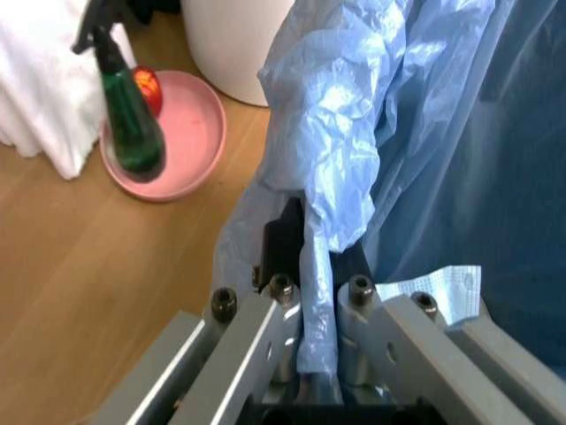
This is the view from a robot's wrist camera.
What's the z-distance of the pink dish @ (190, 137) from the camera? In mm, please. 525
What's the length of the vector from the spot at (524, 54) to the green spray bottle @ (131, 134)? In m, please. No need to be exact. 0.44
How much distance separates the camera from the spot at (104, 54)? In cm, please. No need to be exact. 35
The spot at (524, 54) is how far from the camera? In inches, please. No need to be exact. 7
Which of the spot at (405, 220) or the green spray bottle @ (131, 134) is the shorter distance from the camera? spot at (405, 220)
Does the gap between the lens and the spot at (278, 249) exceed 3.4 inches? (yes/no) yes
